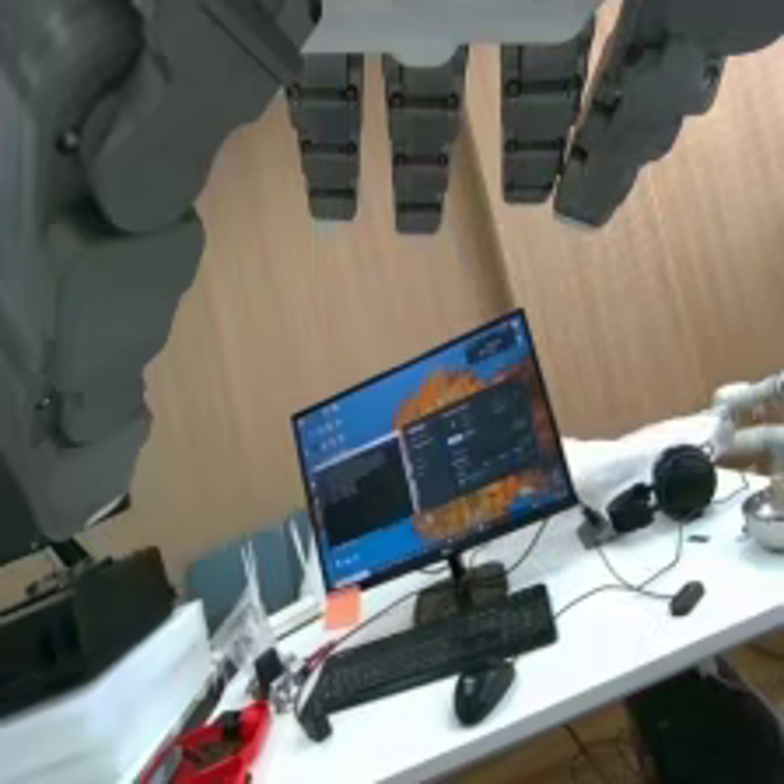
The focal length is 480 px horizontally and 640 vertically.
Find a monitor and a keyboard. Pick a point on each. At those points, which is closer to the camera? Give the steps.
Monitor: at (449, 449), depth: about 101.6 cm
Keyboard: at (523, 621), depth: about 79.4 cm
Compare the depths: 79.4 < 101.6
Closer: keyboard
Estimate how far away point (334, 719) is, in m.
0.788
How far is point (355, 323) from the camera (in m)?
2.771
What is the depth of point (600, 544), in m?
0.980
